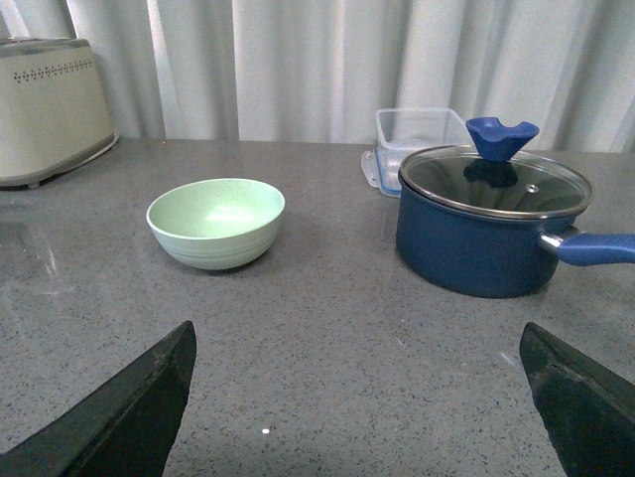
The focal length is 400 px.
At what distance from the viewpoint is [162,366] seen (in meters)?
0.080

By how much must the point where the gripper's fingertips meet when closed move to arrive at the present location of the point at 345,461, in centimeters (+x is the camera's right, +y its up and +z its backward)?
(0.8, -10.3, -12.5)

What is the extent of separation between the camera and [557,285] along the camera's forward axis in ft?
1.215

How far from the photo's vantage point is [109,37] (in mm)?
680

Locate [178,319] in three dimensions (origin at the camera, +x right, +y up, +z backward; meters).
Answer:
(-0.117, -0.064, -0.330)

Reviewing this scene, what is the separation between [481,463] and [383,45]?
0.634m

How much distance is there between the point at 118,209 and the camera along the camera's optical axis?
0.510m

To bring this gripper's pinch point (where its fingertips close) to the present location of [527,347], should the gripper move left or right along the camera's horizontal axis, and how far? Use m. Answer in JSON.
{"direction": "right", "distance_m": 0.044}

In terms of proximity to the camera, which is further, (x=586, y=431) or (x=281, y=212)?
(x=281, y=212)

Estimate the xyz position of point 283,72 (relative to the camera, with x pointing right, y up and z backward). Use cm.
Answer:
(-6.3, 31.1, -71.6)

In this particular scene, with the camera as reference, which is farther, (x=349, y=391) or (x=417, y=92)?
(x=417, y=92)

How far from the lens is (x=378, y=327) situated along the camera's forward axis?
12.68 inches

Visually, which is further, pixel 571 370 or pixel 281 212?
pixel 281 212

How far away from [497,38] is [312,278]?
561mm

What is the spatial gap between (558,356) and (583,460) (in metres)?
0.020

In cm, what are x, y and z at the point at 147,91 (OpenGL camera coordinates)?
(-32.4, 28.7, -74.5)

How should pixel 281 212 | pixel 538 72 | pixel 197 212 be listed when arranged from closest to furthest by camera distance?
1. pixel 281 212
2. pixel 197 212
3. pixel 538 72

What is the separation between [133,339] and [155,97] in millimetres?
585

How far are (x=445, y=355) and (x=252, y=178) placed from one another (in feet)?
1.340

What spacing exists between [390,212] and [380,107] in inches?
11.87

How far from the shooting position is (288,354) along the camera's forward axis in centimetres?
29.6

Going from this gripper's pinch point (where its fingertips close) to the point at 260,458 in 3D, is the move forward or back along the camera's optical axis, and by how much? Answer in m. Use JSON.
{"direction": "forward", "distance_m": 0.128}

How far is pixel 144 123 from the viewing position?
780mm

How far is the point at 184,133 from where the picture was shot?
2.534ft

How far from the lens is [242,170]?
63.3cm

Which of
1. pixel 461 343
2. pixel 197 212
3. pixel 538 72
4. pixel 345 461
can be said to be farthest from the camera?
pixel 538 72

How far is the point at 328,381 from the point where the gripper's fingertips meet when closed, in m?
0.190
